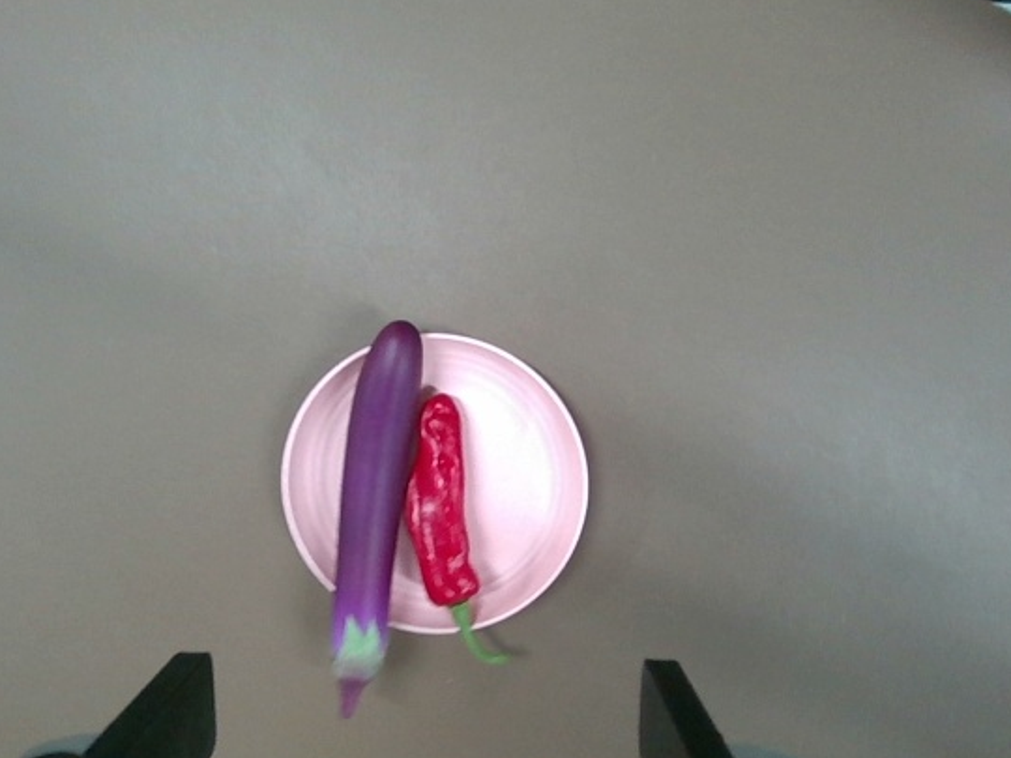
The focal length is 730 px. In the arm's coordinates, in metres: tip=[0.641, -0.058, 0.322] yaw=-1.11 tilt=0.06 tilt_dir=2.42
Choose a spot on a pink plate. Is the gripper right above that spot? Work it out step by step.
Pink plate: pixel (536, 478)
Going straight down, the gripper lands at: (486, 466)
Offset right in the picture ≈ 0.033 m
Offset up in the picture ≈ -0.008 m
Picture right, in the arm's axes = (cos(yaw), sin(yaw)) = (cos(-1.11), sin(-1.11)) = (0.445, -0.896)
Picture up, in the arm's axes = (-sin(yaw), cos(yaw)) = (0.896, 0.445)
Move = offset right × picture right + offset up × picture up = 0.033 × (0.445, -0.896) + (-0.008) × (0.896, 0.445) = (0.008, -0.033) m
New position = tip + move = (0.641, -0.058) + (0.008, -0.033) = (0.649, -0.091) m
Length of the move = √(0.008² + (-0.033)²) = 0.034 m
Lined up (within 0.02 m)? 0.034 ≥ 0.02, so no
